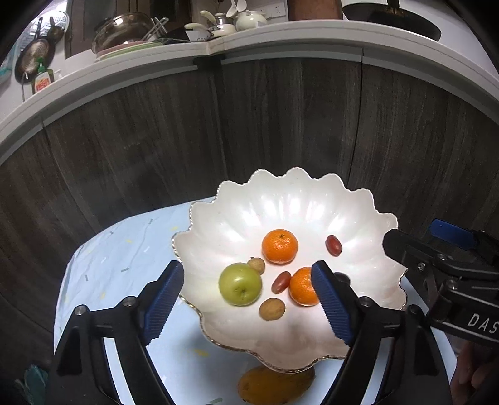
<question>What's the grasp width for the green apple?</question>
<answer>4.7 centimeters</answer>
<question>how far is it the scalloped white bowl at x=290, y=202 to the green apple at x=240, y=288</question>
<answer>17.3 centimeters</answer>
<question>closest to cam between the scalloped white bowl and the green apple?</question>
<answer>The green apple</answer>
